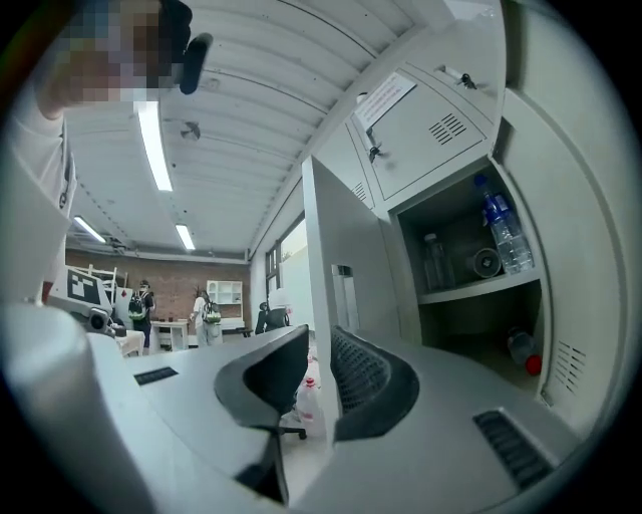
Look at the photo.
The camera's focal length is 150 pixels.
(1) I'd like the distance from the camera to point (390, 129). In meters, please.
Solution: Roughly 0.328 meters.
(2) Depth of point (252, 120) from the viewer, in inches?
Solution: Roughly 46.8 inches.
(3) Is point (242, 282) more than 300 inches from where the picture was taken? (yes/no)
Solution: No.
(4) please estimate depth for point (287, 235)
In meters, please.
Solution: Roughly 3.121 meters.
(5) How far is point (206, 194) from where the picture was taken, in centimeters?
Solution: Roughly 201.8 centimeters.
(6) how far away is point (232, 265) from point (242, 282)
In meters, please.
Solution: Roughly 0.615 meters.
